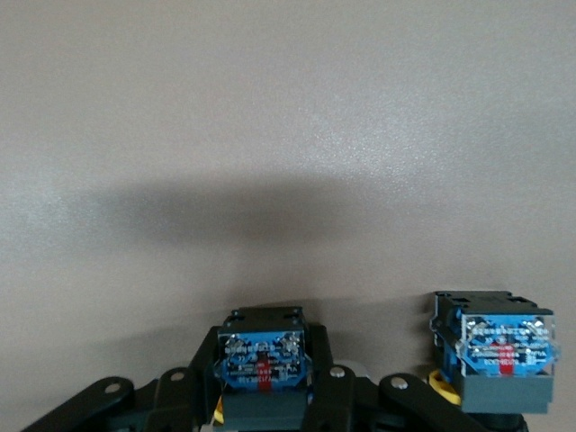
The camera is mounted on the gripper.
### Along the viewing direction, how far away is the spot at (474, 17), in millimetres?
140

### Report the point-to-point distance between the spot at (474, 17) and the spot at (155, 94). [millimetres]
136

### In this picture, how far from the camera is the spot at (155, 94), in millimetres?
149

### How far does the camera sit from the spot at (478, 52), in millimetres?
141

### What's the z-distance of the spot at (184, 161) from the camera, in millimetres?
151

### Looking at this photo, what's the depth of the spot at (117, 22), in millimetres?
146

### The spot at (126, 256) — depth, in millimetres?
156

